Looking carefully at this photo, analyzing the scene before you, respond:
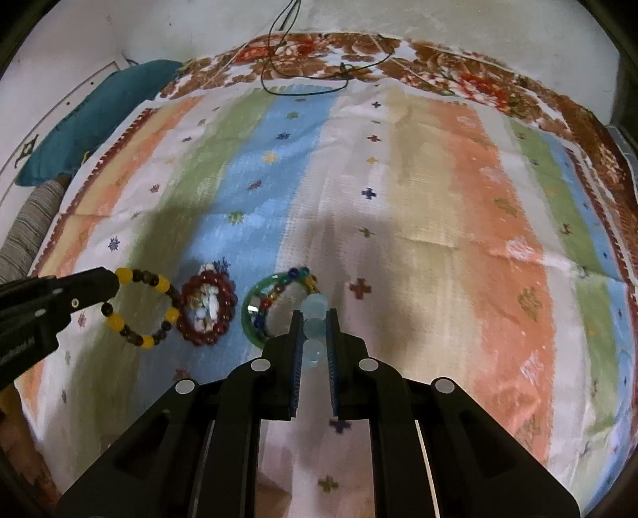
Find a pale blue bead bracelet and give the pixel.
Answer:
(314, 319)

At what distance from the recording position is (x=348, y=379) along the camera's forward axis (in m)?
0.074

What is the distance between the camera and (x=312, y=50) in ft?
1.768

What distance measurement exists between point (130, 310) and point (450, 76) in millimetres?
793

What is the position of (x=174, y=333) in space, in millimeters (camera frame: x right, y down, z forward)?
(-140, 71, 201)

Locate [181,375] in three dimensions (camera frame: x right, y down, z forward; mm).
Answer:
(-125, 105, 180)

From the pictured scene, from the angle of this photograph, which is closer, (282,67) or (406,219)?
(406,219)

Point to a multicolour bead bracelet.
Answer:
[297, 279]

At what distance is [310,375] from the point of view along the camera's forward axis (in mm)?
175

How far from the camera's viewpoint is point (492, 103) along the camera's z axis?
1.291 ft

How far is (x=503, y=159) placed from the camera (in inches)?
11.79

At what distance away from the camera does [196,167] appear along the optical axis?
321 mm

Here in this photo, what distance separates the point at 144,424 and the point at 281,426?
5.53 inches

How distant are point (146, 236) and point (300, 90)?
0.411 metres

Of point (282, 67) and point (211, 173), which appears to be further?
point (282, 67)

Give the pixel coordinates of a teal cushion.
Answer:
(92, 116)

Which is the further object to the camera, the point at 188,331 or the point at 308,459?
the point at 188,331

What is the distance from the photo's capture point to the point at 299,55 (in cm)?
53.3

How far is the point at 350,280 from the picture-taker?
0.213 metres

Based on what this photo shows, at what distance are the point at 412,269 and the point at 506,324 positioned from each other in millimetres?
112
